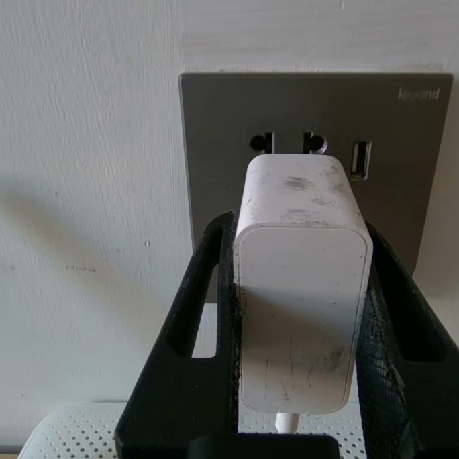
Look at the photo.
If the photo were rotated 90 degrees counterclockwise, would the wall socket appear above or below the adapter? above
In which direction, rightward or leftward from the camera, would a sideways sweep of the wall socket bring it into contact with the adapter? leftward
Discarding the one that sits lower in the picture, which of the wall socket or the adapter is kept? the wall socket
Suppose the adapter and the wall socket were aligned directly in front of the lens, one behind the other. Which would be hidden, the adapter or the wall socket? the wall socket
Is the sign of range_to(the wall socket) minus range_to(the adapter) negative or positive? positive
